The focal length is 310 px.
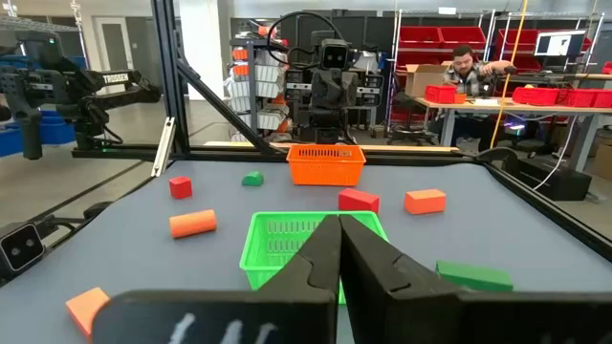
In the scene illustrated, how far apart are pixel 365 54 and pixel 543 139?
2.444m

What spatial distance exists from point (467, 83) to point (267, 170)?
2.531m

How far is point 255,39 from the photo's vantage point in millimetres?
2648

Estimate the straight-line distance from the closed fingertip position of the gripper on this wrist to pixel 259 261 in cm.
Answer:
26.3

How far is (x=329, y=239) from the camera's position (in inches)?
3.24

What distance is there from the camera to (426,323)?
0.043 meters

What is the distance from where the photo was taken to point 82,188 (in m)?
2.466

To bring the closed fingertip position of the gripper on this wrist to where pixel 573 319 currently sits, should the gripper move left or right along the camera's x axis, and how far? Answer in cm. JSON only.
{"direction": "right", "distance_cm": 1.9}

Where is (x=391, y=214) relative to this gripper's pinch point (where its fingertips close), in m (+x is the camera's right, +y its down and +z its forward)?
(0.126, 0.049, 0.396)

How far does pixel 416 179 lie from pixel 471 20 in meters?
4.392

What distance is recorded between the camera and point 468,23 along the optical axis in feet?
13.285

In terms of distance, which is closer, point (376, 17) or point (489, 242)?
point (489, 242)

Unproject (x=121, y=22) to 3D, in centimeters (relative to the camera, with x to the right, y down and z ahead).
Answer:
(-258.4, -209.4, 425.0)

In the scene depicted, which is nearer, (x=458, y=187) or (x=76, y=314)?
(x=76, y=314)

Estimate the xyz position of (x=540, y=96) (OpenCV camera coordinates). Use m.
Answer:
(1.785, -0.591, 2.344)

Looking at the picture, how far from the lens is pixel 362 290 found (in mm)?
73

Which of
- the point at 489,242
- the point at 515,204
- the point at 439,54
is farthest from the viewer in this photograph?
the point at 439,54

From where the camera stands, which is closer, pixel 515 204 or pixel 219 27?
pixel 515 204

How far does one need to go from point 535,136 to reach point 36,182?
5338 mm

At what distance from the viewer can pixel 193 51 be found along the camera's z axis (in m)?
4.787

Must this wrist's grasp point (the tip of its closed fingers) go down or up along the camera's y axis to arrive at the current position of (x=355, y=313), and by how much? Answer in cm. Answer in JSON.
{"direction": "down", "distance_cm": 1.9}

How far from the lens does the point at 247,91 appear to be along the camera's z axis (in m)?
2.780

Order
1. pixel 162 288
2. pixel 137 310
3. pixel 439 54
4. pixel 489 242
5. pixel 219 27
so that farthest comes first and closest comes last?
pixel 219 27, pixel 439 54, pixel 489 242, pixel 162 288, pixel 137 310

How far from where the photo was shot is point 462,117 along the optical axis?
9.305 ft

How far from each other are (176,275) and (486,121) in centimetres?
313.2

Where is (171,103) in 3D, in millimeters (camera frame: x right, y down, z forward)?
(-316, -161, 714)

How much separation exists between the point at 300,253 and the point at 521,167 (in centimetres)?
346.0
